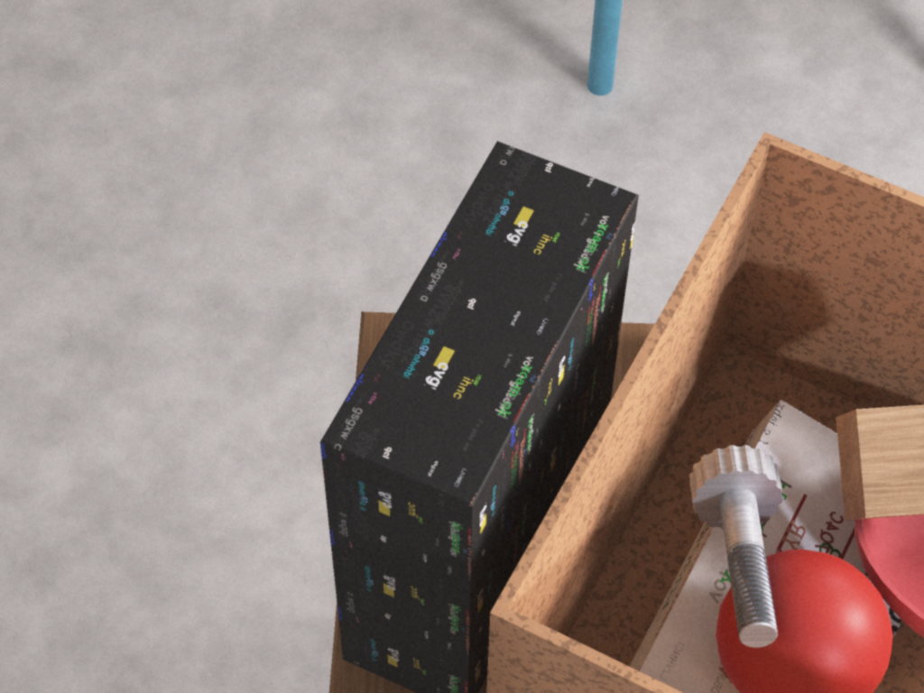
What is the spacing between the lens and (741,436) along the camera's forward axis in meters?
1.007

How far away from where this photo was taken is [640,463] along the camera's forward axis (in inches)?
36.74

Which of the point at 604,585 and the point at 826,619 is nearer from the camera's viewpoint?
the point at 826,619

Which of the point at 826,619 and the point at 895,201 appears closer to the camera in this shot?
the point at 826,619

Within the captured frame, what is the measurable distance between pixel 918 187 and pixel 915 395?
1.168 m

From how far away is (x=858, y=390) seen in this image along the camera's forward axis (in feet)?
3.306

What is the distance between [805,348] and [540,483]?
0.193 m

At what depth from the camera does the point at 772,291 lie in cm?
97.8

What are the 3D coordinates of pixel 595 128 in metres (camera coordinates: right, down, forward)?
(0.140, -0.229, 2.150)

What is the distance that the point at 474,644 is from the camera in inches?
34.50

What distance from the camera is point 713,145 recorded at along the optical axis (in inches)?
84.20

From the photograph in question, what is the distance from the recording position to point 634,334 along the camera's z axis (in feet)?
3.420

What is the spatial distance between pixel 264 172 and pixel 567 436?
4.149ft

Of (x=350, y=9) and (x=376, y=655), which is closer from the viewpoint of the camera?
(x=376, y=655)

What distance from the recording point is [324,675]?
1.822 m

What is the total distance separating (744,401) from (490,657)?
0.264 m

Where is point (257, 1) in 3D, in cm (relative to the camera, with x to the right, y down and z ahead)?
(-22.3, -37.7, 223.9)

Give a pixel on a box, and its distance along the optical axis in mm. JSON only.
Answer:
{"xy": [474, 416], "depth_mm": 777}
